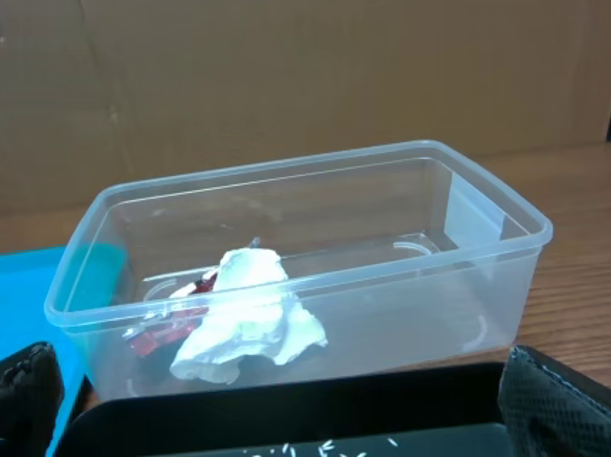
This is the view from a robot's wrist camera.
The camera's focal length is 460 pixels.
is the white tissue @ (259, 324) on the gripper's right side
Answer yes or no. no
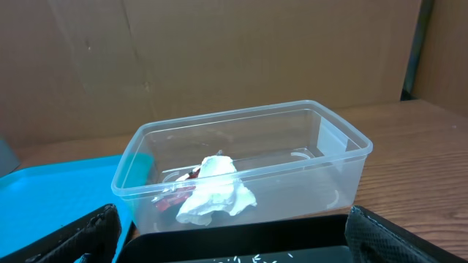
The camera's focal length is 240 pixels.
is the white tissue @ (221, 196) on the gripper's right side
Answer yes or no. no
